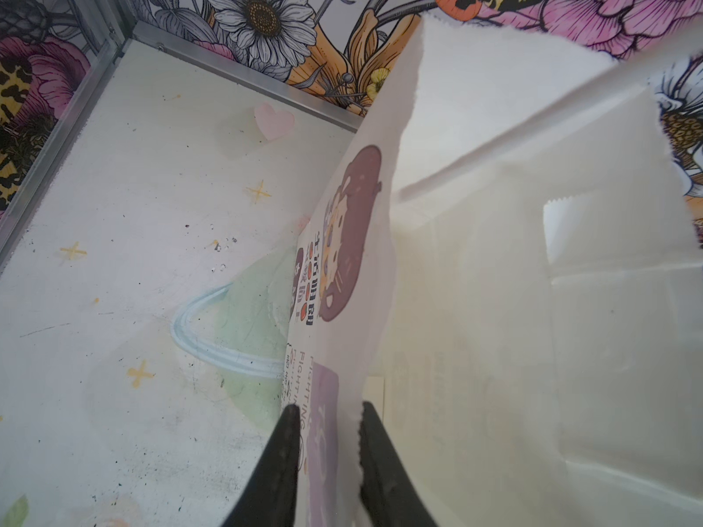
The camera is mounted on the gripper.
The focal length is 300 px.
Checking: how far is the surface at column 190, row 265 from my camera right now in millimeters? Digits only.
312
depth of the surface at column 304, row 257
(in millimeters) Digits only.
294
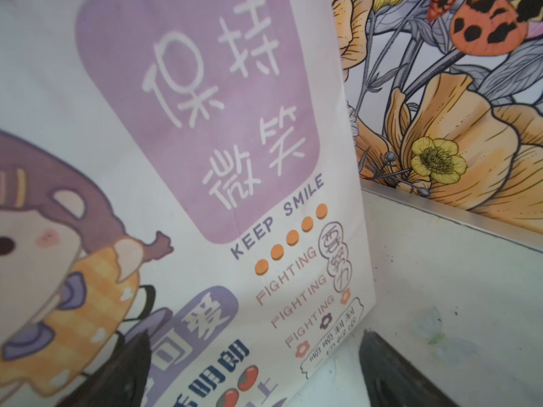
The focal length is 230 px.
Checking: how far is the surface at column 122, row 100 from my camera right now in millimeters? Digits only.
69
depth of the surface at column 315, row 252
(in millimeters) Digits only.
143
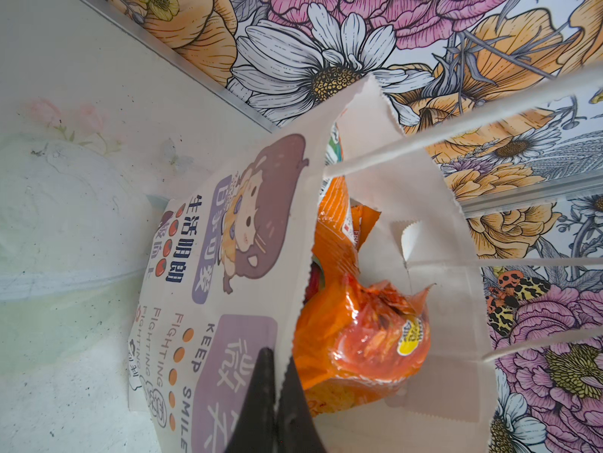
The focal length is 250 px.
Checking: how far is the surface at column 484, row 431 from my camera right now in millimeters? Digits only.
179
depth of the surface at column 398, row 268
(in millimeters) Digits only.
241
